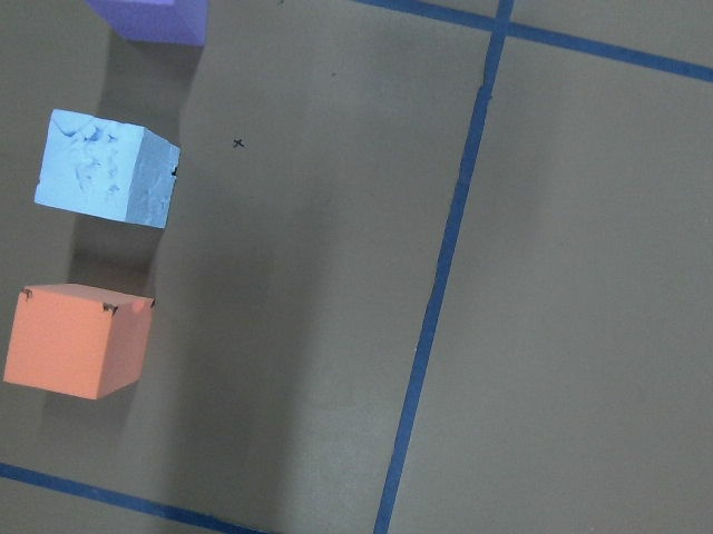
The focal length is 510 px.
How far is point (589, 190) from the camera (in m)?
0.370
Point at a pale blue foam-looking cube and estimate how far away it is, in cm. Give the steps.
Pixel: (106, 168)
Edge pixels: (98, 217), (117, 121)
Span in the image = sqrt((117 - 98)^2 + (217 - 121)^2) = 98 px
Physical span ≈ 6.0 cm
Depth = focal length * physical span / span in the image = 510 * 6.0 / 98 = 31.2 cm
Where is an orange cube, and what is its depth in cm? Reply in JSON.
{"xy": [76, 339], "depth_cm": 31.2}
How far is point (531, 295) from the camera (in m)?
0.371
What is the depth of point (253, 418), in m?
0.373
